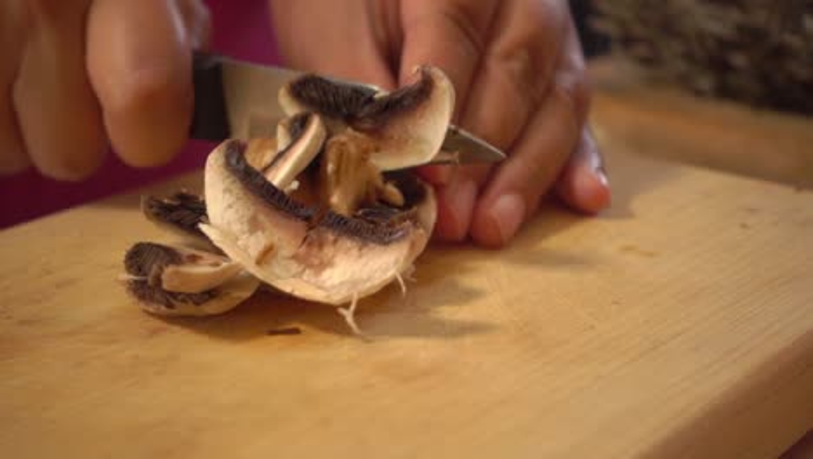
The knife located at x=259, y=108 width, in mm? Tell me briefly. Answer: In reality, the knife located at x=259, y=108 is 18 mm wide.
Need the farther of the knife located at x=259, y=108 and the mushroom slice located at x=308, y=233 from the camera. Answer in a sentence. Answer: Between the knife located at x=259, y=108 and the mushroom slice located at x=308, y=233, the one lying at greater depth is the knife.
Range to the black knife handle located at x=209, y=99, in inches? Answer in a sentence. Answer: The z-distance from the camera to the black knife handle located at x=209, y=99 is 15.9 in.
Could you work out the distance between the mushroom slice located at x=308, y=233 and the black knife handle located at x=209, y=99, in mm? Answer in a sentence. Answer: The straight-line distance between the mushroom slice located at x=308, y=233 and the black knife handle located at x=209, y=99 is 84 mm.
